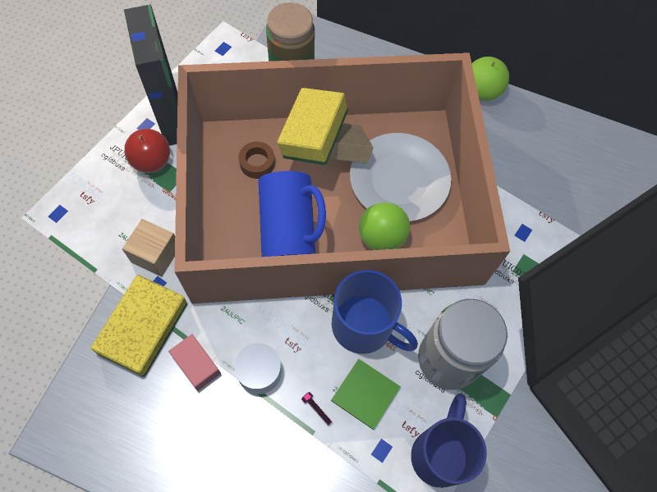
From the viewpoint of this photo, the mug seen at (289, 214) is eighty-one centimetres away.
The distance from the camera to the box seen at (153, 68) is seventy-nine centimetres.
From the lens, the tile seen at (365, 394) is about eighty centimetres away.
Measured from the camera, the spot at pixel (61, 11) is one hundred ninety-five centimetres away.
